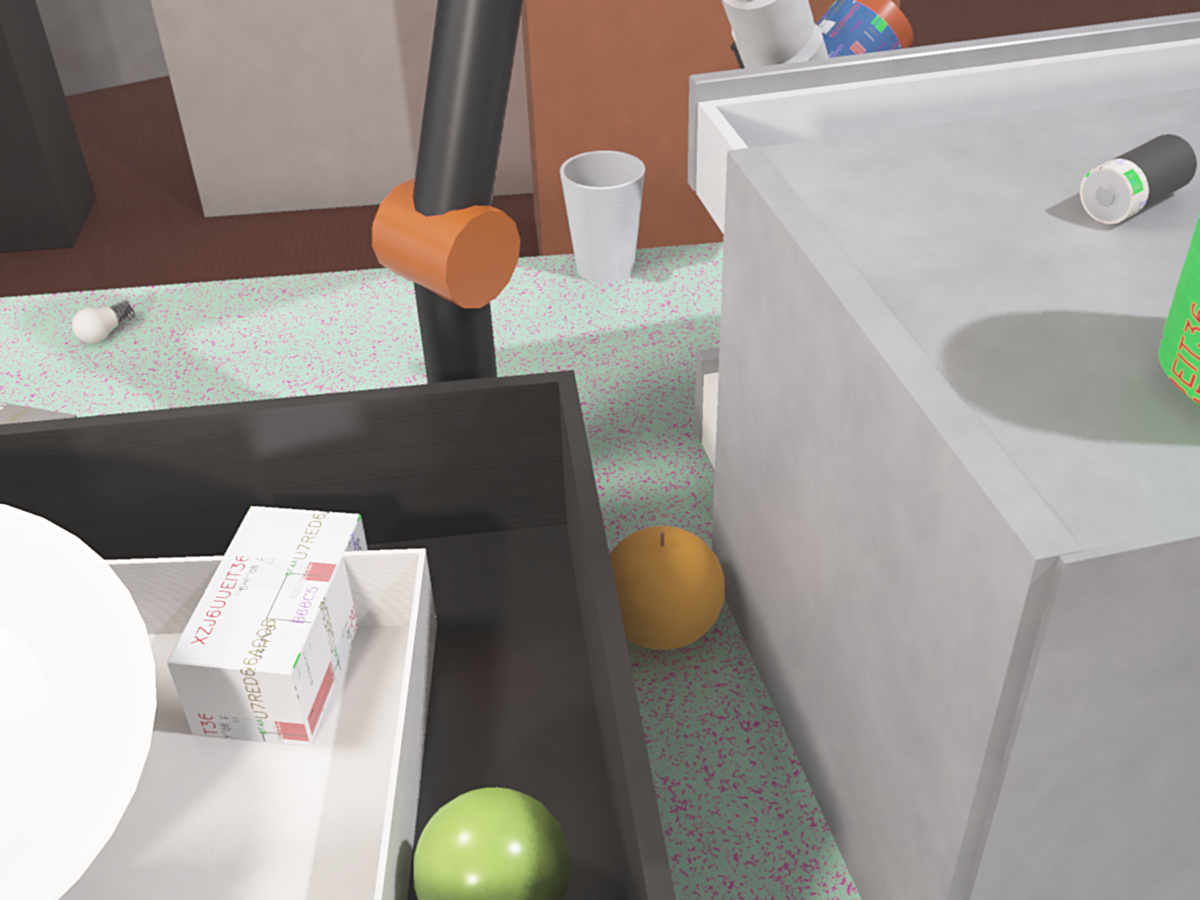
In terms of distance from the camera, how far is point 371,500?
80.1 cm

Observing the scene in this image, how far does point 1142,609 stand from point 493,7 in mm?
466

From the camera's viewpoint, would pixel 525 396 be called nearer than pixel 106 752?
No

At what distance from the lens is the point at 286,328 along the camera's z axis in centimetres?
103.8

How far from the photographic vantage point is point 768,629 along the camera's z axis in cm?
69.6

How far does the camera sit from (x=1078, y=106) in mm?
652

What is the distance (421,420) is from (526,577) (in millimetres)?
121

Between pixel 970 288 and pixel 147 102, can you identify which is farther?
pixel 147 102

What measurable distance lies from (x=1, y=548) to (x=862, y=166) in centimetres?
47.5

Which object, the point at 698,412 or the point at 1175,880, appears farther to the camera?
the point at 698,412

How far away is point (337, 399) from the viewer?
0.753 meters

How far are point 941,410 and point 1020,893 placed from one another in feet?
0.695

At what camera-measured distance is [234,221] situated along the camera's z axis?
2.535 m

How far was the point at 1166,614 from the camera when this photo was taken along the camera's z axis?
418 millimetres

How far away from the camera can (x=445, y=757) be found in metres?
0.687

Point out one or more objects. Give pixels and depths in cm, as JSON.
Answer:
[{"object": "cup", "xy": [603, 212], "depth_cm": 102.9}, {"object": "box", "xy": [270, 628], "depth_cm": 67.9}]

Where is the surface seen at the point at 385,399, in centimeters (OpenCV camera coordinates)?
(-12.9, -3.0, 75.3)

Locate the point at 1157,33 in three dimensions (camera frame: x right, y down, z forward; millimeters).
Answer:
(354, -264, 793)
